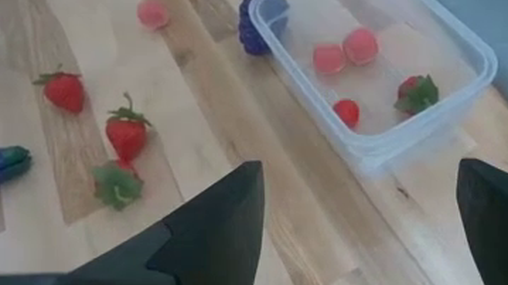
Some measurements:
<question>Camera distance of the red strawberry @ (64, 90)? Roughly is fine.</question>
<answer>0.41 metres or so.</answer>
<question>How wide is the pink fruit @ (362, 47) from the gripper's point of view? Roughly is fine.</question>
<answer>It's about 0.03 metres across.</answer>
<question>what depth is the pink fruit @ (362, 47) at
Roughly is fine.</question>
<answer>The depth is 0.41 metres.</answer>
